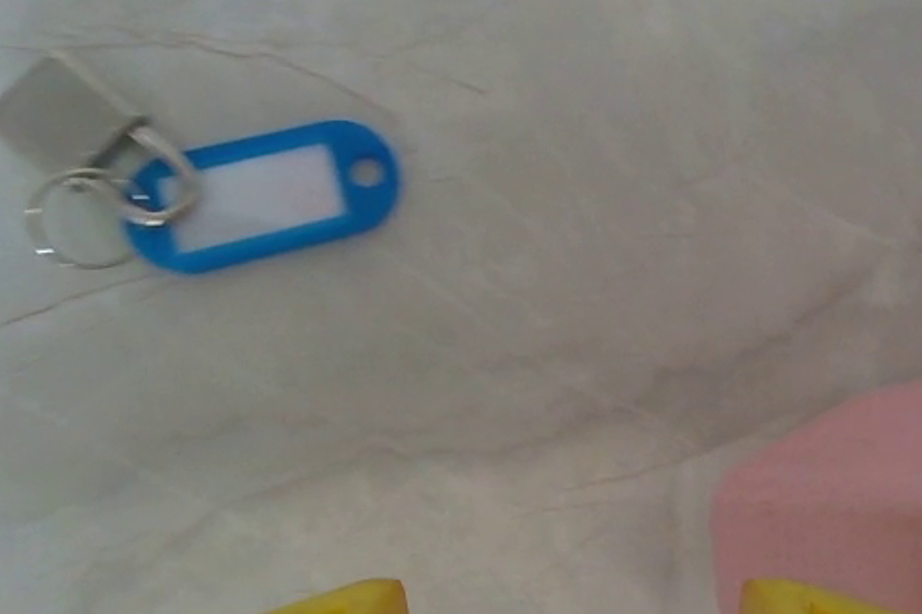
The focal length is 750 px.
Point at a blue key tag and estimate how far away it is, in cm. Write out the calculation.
Location: (303, 186)
Opposite edges: (126, 229), (397, 161)
Apparent span = √((397 - 126)² + (229 - 161)²) = 279 px
Actual span ≈ 4.9 cm
Distance from the camera = focal length · actual span / apparent span = 750 · 4.9 / 279 = 13.2 cm
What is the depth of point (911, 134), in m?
0.17
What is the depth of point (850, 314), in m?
0.17
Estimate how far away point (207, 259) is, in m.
0.13
